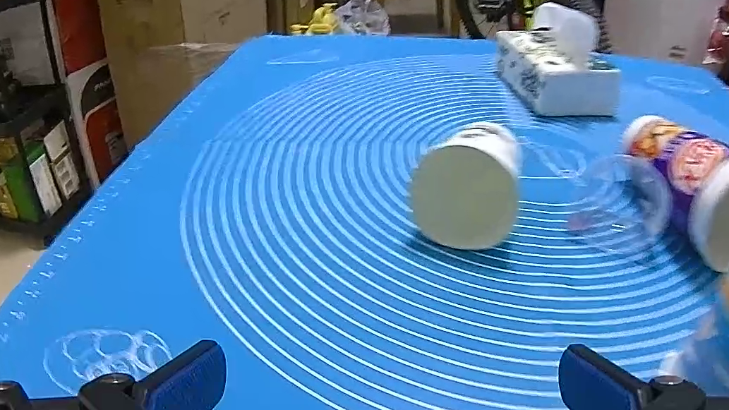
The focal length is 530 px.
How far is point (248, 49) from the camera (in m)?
0.666
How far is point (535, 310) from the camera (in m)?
0.284
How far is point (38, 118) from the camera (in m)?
0.979
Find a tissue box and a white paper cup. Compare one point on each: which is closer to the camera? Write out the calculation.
Tissue box: pixel (553, 87), depth ≈ 47.6 cm
White paper cup: pixel (466, 183), depth ≈ 30.4 cm
Compare the depths: 30.4 < 47.6
Closer: white paper cup
